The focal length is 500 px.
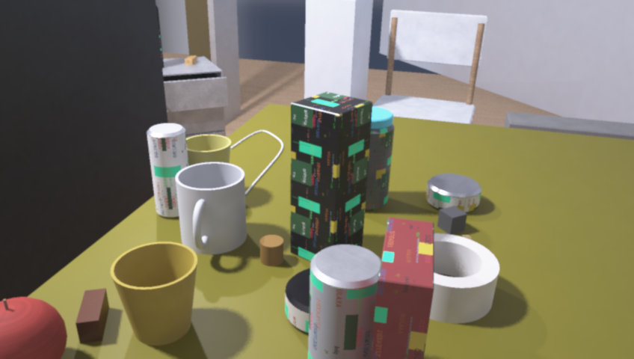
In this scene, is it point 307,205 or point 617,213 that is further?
point 617,213

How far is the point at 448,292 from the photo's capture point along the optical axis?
21.35 inches

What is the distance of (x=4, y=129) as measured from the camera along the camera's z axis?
0.893 m

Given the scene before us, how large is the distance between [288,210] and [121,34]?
2.261ft

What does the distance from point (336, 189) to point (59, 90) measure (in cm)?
70.7

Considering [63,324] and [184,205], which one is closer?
[63,324]

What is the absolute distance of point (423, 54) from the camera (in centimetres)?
231.3

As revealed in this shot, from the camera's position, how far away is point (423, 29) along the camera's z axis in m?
2.270

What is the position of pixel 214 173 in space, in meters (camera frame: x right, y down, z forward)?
(-0.145, -0.009, 0.715)

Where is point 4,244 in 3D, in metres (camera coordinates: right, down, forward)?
(-0.574, 0.120, 0.927)

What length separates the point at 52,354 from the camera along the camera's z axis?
45.1cm

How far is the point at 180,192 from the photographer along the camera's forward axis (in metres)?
0.648

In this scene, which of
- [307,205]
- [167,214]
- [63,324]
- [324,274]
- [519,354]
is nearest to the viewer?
[324,274]

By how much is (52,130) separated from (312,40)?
4.164 feet

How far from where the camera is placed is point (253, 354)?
50.7 cm

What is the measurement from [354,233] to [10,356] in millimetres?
395

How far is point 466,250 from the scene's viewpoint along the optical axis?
61.5 cm

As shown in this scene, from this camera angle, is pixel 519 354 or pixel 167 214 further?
pixel 167 214

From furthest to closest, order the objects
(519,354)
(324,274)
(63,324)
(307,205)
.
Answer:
(307,205) > (519,354) > (63,324) > (324,274)

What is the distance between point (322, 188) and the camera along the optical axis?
605mm

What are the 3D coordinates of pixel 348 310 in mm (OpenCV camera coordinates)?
(26, 110, 426)

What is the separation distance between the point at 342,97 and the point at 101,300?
35.6cm

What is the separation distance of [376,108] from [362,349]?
0.423 meters
